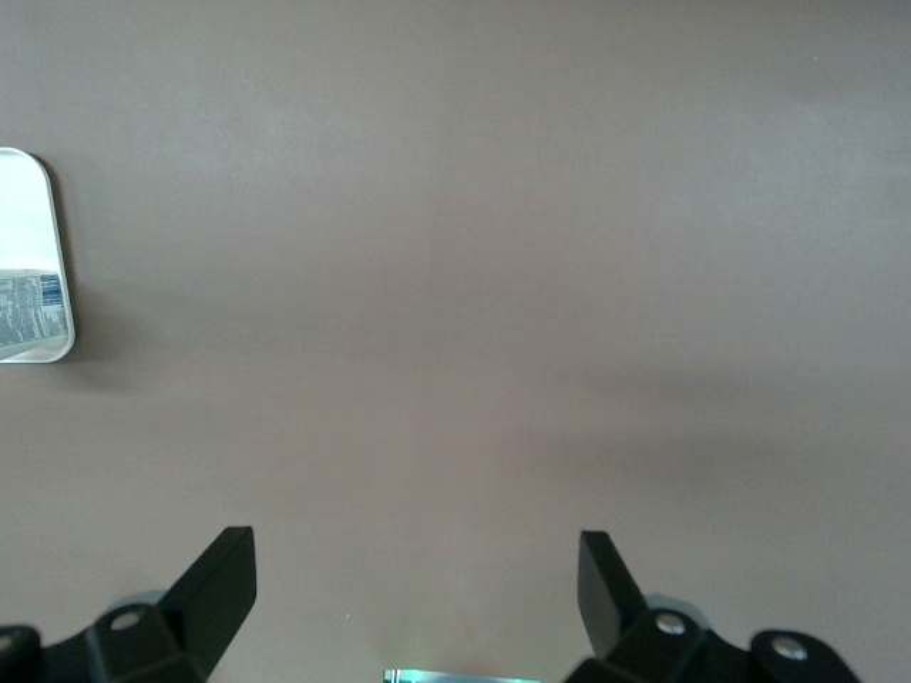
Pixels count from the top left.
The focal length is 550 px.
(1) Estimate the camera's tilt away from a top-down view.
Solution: 12 deg
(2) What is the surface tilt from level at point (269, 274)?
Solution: 0 deg
